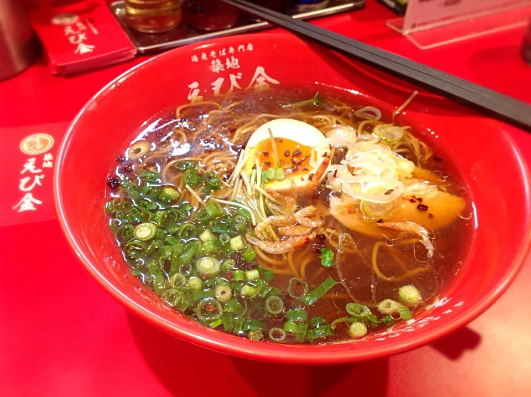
Q: Give the 3D distance separating the egg yolk at x=286, y=155 and the sliced green onion at x=318, y=292. No need to be exact.
A: About 9 centimeters apart.
Q: Before I do anything, I need to know how wide the soft boiled egg half is. No need to be exact.
A: 4 centimeters or so.
Q: distance camera the sliced green onion at x=318, y=292
No need to be exact.
A: Around 27 centimeters.
Q: how big is the sliced green onion at x=318, y=292 lengthwise
No need to be exact.
A: Best guess, 2 centimeters.
